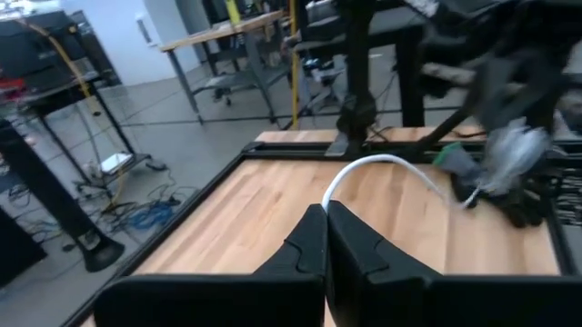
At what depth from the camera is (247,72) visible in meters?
3.53

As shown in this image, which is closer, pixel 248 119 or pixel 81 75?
pixel 81 75

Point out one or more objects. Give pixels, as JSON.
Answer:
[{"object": "cord", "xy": [330, 189]}, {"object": "reel", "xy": [509, 155]}]

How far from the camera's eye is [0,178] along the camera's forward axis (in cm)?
214.7

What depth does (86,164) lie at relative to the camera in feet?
9.39

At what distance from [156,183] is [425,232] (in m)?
2.62

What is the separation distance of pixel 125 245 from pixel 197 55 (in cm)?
372.7

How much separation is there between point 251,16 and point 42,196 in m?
2.44

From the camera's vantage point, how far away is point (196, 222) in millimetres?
713

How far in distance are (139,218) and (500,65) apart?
8.075ft

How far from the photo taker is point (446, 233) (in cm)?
50.0

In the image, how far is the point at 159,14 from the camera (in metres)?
5.36

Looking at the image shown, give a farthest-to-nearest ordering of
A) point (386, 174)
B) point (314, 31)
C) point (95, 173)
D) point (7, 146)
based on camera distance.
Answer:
point (95, 173) → point (7, 146) → point (314, 31) → point (386, 174)

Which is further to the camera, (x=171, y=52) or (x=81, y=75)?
(x=171, y=52)

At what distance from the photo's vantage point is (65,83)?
2.31m

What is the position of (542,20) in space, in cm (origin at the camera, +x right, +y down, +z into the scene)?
(21.4, -12.6, 25.1)

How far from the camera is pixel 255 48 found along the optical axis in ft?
9.51

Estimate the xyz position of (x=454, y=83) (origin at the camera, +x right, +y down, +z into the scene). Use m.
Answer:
(0.169, -0.087, 0.306)
